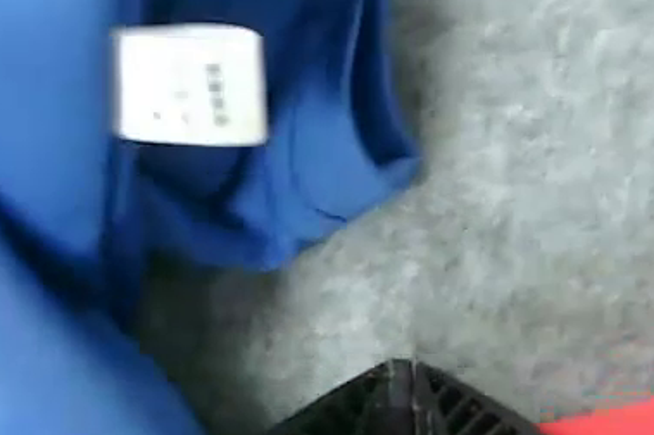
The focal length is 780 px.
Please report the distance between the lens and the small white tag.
8.7 cm
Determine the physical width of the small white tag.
1.7 cm
